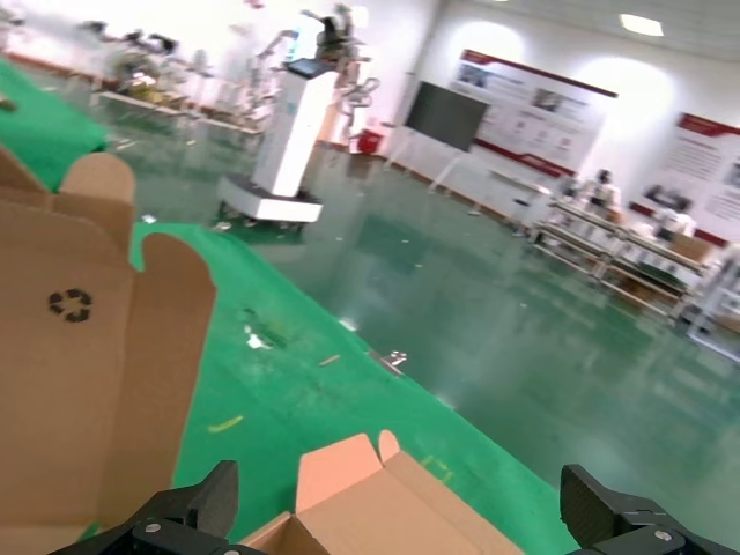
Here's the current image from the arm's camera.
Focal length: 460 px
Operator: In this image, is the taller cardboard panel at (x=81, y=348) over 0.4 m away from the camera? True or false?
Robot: False.
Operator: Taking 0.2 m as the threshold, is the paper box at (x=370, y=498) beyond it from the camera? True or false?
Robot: True.
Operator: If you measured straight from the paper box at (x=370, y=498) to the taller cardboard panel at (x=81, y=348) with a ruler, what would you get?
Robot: About 0.3 m.
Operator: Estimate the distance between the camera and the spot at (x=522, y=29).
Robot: About 5.7 m.
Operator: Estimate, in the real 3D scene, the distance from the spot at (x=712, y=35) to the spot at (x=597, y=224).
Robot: About 2.3 m.
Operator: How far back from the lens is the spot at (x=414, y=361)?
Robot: About 2.3 m.
